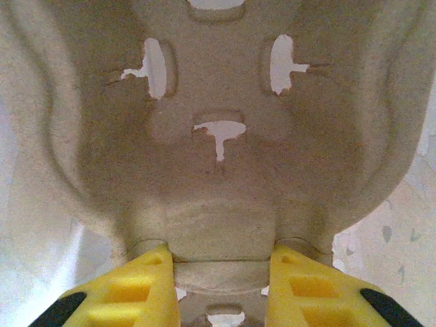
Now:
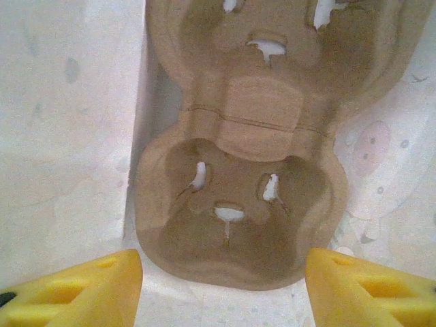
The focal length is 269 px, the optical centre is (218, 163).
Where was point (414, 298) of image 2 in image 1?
on the gripper
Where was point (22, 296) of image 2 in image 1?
on the gripper
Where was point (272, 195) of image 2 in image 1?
hidden
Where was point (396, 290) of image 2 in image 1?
on the gripper
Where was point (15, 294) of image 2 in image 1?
on the gripper
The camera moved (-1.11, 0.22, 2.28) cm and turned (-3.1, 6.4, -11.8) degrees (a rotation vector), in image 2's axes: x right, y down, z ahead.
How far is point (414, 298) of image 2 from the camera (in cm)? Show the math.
Match in image 1: it moves with the camera, so can't triangulate
Depth ≈ 6.0 cm
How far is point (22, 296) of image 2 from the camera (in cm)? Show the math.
Match in image 1: it moves with the camera, so can't triangulate
Depth ≈ 6.3 cm
